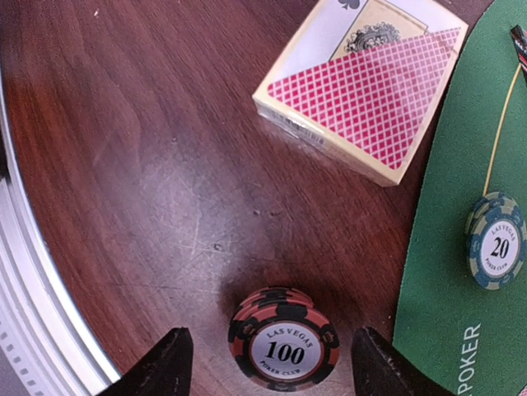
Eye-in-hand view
jaws-to-green striped poker chip at (x=496, y=242) translation: 10.4 cm to the right, 2.8 cm up and 1.8 cm forward.
